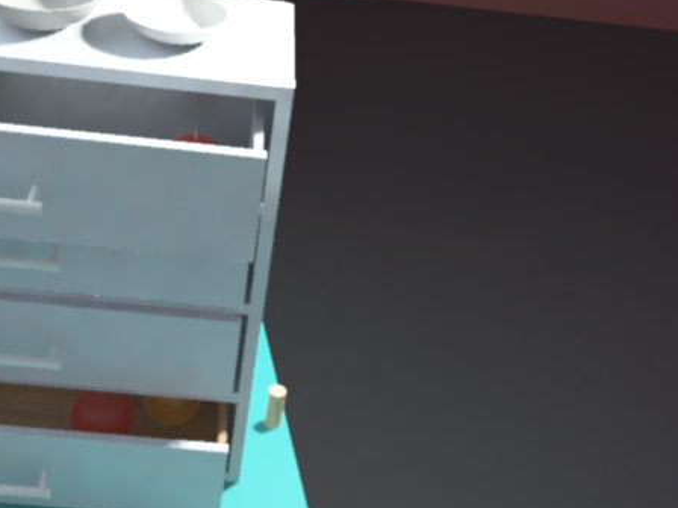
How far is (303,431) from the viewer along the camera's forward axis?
2.238 meters

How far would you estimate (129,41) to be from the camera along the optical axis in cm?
101.2

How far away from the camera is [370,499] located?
6.926 feet

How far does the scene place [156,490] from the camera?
1.172 m

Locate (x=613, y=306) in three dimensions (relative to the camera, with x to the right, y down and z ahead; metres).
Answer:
(0.712, 0.135, 2.793)

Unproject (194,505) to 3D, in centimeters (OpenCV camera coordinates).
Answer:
(-16.3, 28.4, 118.8)

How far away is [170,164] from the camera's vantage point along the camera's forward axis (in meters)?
0.899

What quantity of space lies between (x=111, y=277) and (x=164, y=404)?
24.9 centimetres

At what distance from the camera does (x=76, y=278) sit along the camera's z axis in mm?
1080

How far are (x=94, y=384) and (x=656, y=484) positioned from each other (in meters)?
1.492

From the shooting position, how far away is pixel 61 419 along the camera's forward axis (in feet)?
4.236

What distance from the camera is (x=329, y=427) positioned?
226.1cm

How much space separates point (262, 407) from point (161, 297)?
34.2 centimetres

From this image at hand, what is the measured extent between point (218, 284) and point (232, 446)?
246mm
